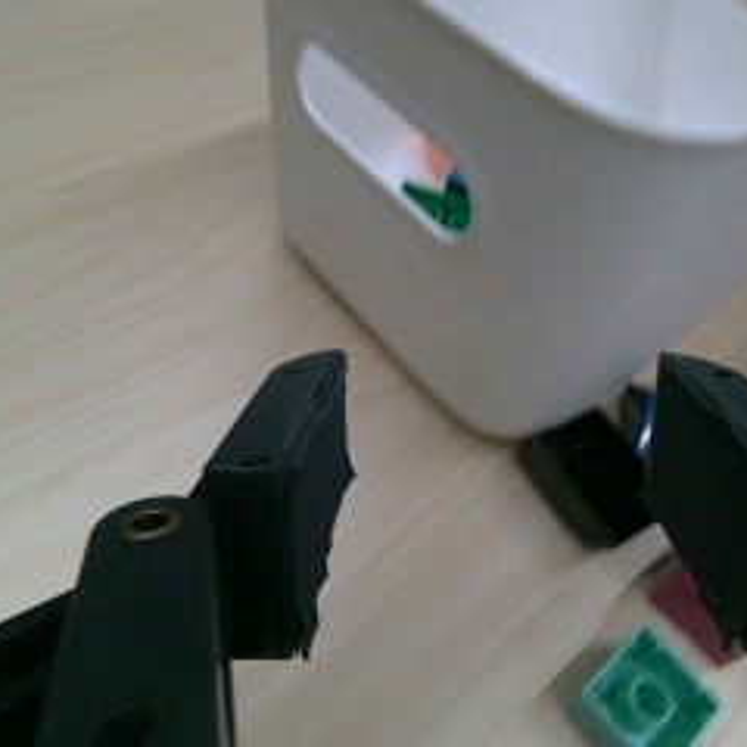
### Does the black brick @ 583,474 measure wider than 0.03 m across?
yes

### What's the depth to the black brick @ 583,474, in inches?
9.4 in

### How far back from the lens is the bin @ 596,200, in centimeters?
15.9 cm

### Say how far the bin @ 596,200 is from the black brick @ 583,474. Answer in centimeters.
11.2 cm

